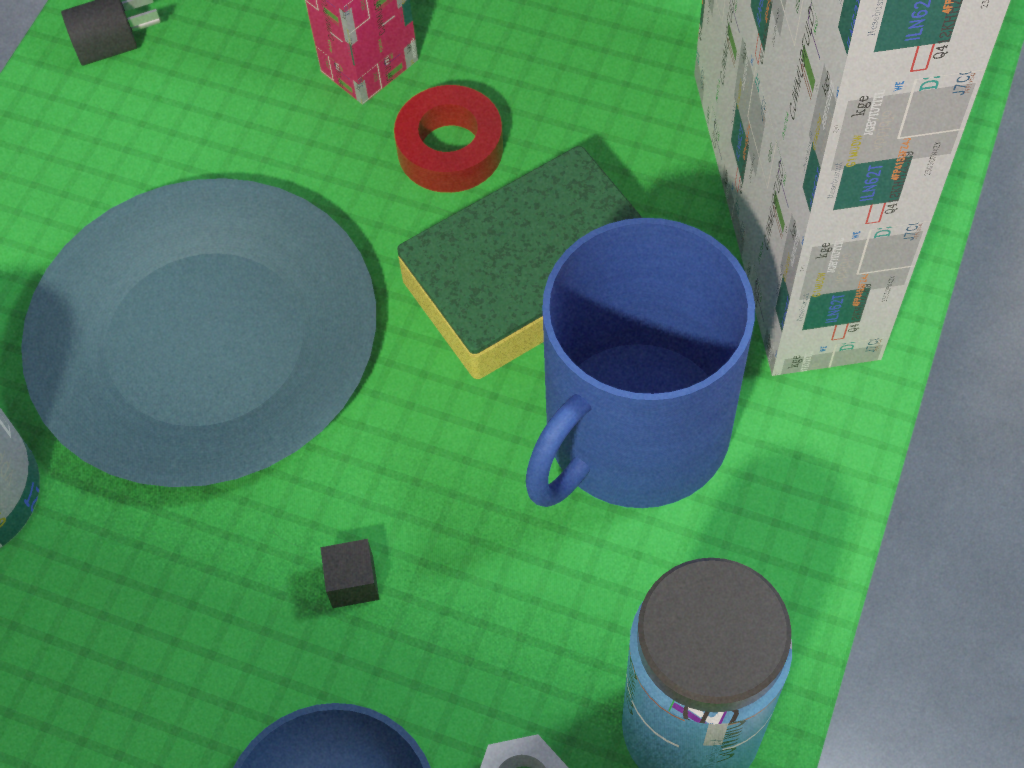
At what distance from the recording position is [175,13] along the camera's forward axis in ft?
2.979

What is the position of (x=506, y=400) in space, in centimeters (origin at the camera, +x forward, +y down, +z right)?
(78.2, 0.8, -0.3)

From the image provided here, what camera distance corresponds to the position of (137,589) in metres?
0.741

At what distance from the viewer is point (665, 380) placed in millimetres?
779

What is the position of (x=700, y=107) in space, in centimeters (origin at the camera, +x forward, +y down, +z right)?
(86.3, -15.3, 10.4)

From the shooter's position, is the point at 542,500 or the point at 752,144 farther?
the point at 752,144

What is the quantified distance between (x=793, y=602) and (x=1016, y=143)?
1.153m

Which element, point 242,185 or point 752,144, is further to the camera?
point 242,185

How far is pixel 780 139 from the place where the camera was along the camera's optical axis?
68.8 cm

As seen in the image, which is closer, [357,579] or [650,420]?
[650,420]

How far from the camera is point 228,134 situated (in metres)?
0.865

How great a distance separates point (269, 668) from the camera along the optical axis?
2.365 ft

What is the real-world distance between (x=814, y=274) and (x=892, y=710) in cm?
84.6

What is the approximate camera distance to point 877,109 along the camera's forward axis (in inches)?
23.50

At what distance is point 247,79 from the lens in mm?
883

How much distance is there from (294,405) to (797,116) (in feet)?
0.933

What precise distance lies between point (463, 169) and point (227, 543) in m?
0.233

